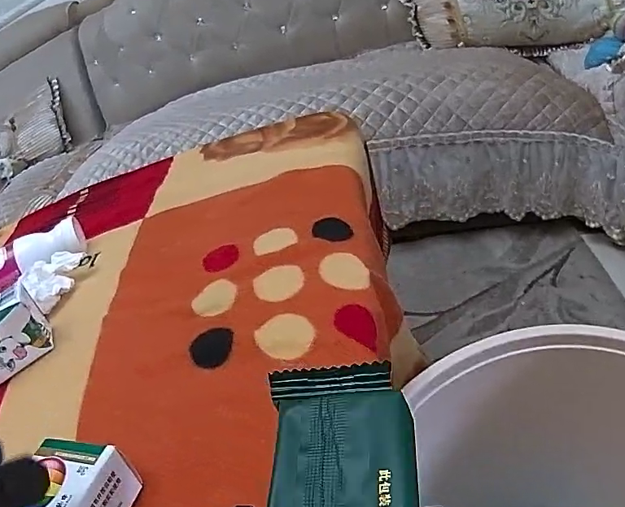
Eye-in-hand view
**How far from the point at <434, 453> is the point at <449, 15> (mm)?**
1293 mm

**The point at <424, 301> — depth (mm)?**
1011 mm

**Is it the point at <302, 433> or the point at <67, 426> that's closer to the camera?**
The point at <302, 433>

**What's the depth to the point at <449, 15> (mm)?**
1269 mm

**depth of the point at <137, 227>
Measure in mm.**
452 mm

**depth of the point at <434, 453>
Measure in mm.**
316 mm

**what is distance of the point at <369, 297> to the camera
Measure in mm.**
279 mm

